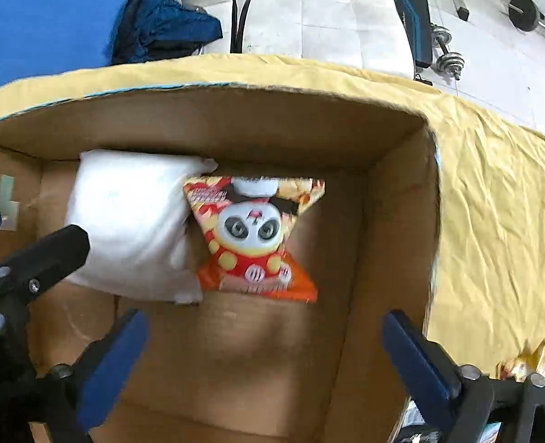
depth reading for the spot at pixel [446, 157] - 20.9cm
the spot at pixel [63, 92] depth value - 23.0cm
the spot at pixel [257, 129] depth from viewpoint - 14.8cm
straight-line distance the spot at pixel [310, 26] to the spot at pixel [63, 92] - 56.7cm
